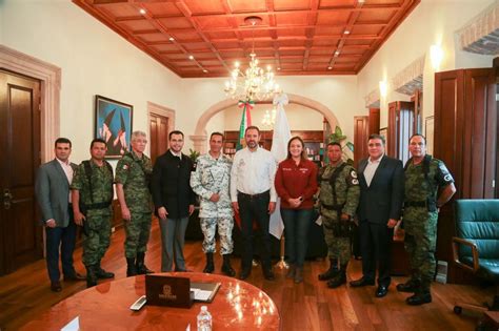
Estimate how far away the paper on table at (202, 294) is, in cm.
173.7
